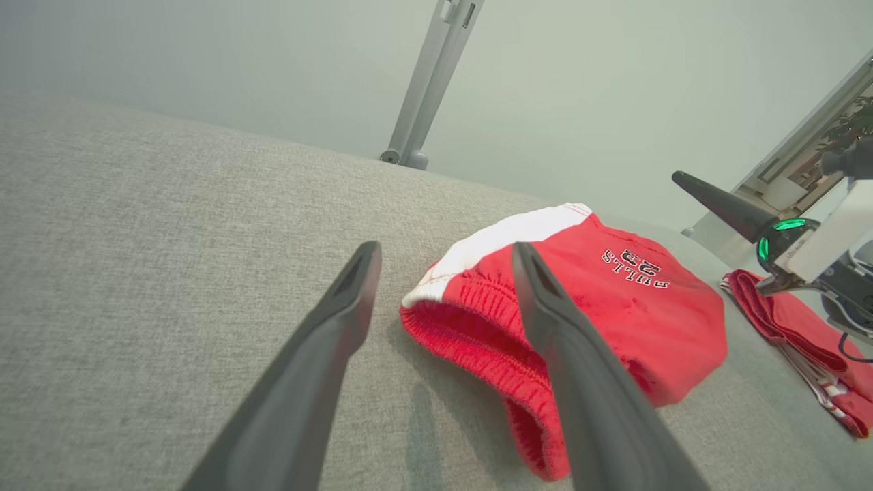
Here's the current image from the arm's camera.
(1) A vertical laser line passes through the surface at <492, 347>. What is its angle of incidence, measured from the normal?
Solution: ~30 degrees.
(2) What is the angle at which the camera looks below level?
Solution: ~37 degrees.
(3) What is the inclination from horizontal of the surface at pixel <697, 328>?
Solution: ~7 degrees.
